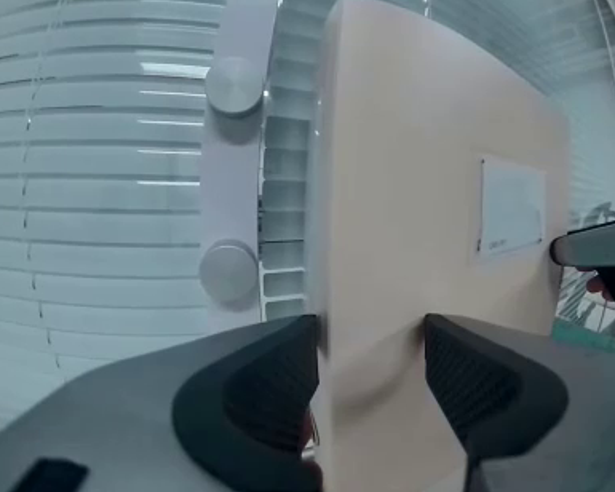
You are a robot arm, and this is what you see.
Is the spot at pixel 497,218 or is the spot at pixel 380,51 the farther one from the camera? Answer: The spot at pixel 497,218
Which sits in front relative to the camera, the spot at pixel 435,141 or the spot at pixel 293,283? Answer: The spot at pixel 435,141
What is the distance between the camera and the spot at pixel 339,310, in inches? Answer: Roughly 3.8 inches
How far from the camera would you say the spot at pixel 531,23 is, in inches? Answer: Roughly 6.7 inches
If you measured straight from the spot at pixel 531,23 to the spot at pixel 457,171 with a ruler, what would you get, in inches? Answer: Roughly 16.8 inches
What's the z-distance of the spot at pixel 457,171 from the camera, in inches? Answer: Roughly 3.5 inches
Based on this photo, what's the distance between the spot at pixel 293,283 and the spot at pixel 339,310, in inches? Answer: Roughly 3.5 inches
How far is the spot at pixel 435,141 away from the spot at pixel 497,218, in inches? Answer: Roughly 2.2 inches
